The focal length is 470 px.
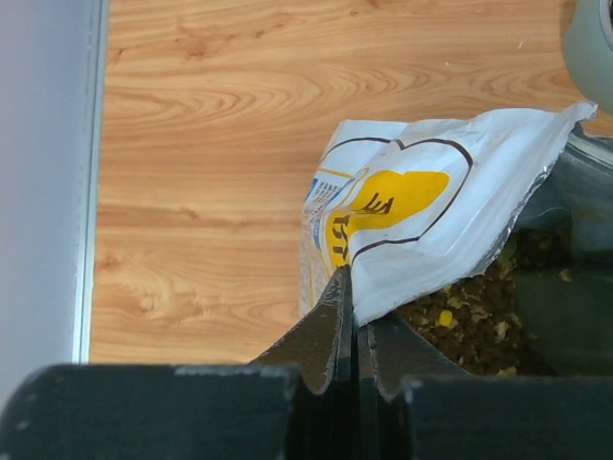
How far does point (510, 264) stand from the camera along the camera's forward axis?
0.245 metres

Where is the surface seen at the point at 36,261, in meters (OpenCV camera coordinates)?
(-0.277, 0.033, 0.520)

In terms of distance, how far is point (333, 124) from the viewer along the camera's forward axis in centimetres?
44.1

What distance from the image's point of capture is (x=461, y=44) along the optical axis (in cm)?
40.6

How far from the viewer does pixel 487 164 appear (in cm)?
10.9

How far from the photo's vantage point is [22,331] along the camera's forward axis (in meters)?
0.509

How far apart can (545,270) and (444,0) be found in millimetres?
297

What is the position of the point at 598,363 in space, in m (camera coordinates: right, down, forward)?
(0.126, 0.058, 0.191)

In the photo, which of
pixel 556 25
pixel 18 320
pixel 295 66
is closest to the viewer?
pixel 556 25

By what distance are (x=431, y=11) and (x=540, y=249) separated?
0.278 metres

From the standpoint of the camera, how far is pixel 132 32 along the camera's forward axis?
0.519 metres

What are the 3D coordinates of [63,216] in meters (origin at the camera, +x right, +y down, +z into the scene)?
(-0.257, -0.014, 0.534)

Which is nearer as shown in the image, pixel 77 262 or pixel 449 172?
pixel 449 172

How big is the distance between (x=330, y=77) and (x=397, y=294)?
0.380 meters

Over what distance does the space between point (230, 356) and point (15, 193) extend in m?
0.270

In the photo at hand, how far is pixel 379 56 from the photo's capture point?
1.411 feet

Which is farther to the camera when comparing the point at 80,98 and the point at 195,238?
the point at 80,98

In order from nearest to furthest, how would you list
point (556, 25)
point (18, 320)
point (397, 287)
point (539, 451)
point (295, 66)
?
1. point (539, 451)
2. point (397, 287)
3. point (556, 25)
4. point (295, 66)
5. point (18, 320)

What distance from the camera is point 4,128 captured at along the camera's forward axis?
490mm

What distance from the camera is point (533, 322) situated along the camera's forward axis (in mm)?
236

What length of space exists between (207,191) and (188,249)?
0.060 meters

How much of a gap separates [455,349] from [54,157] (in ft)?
1.538

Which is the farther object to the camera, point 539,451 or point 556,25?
point 556,25
